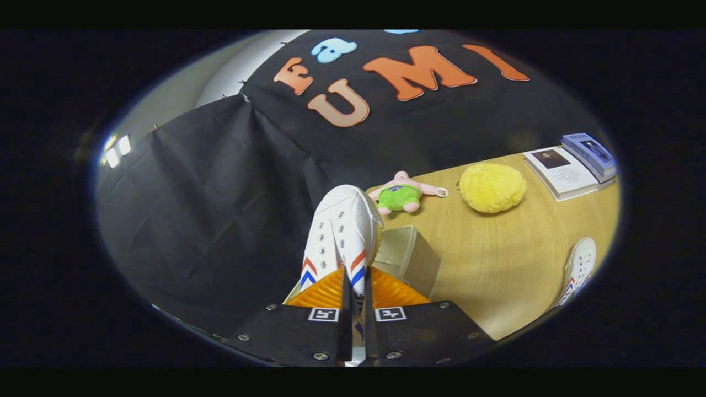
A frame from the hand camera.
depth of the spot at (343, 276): 11.6 centimeters
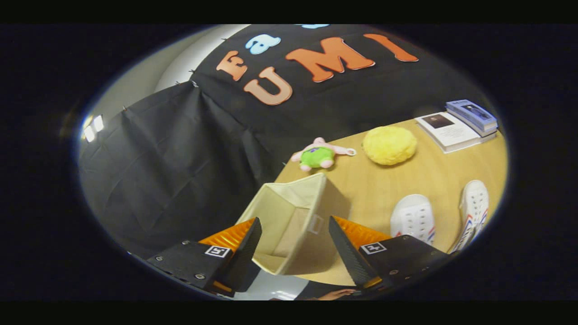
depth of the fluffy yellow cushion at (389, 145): 29.6 centimeters
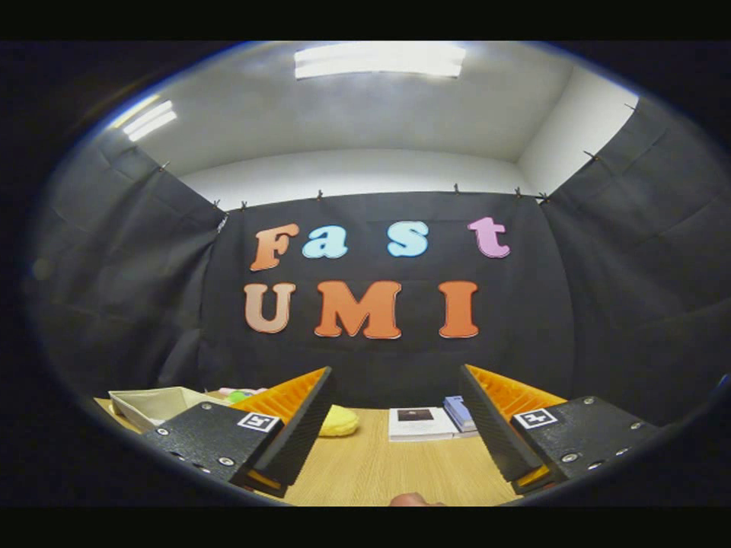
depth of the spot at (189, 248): 96.5 centimeters
